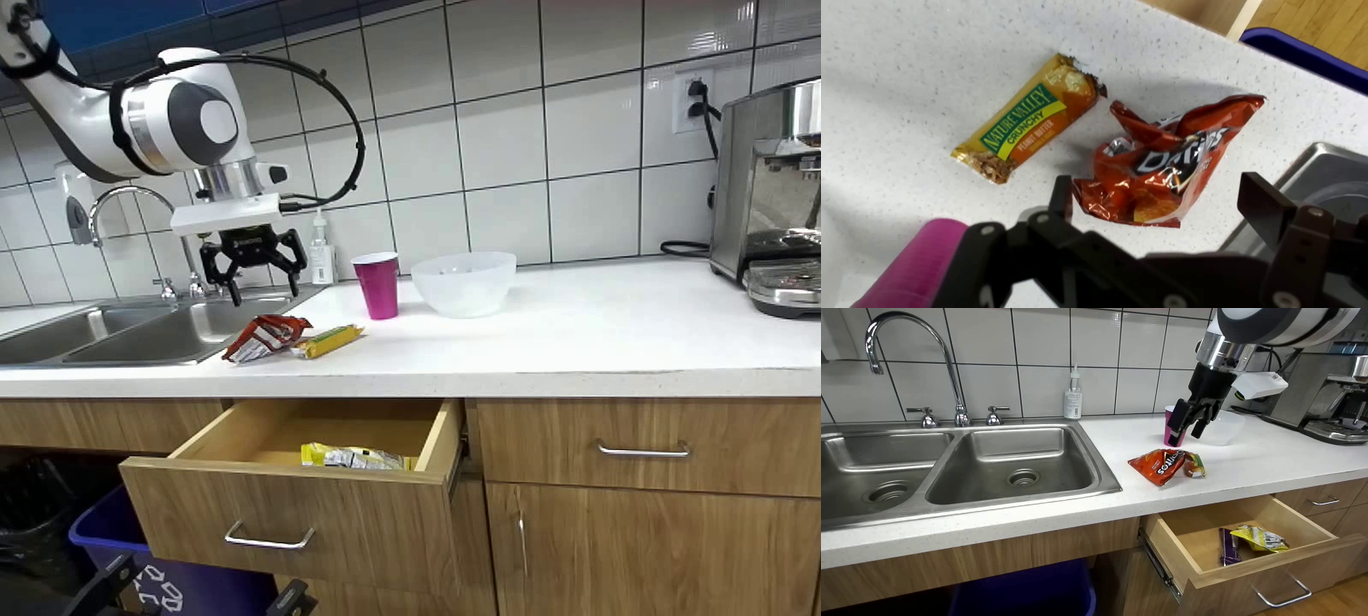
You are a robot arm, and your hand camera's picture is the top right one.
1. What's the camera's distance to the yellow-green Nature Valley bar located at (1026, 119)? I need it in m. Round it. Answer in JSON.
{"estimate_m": 0.23}
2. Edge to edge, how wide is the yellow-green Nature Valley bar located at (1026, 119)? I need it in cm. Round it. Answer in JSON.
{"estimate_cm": 4}
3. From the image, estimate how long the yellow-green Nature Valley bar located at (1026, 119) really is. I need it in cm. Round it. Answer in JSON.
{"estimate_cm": 11}
